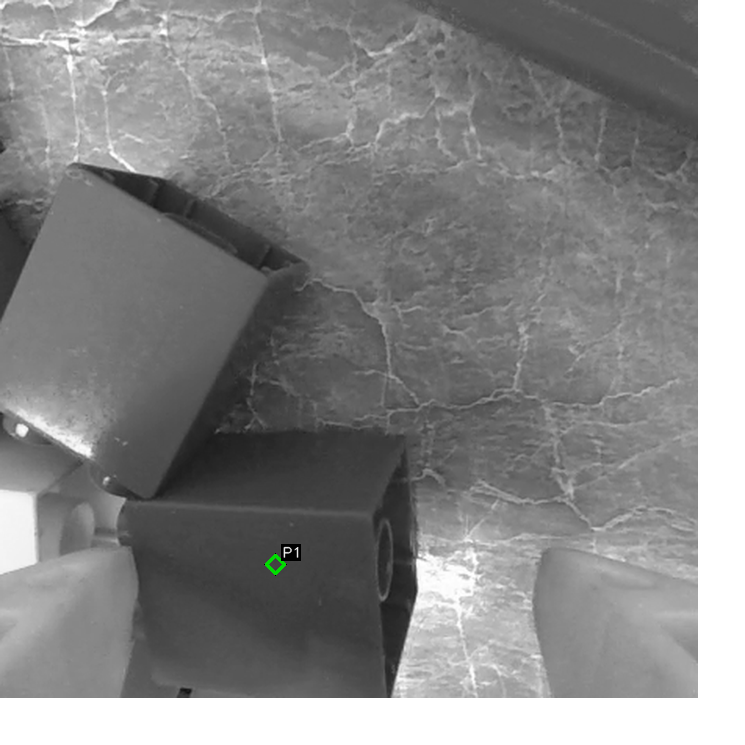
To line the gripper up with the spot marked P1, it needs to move 0.9cm to the left.
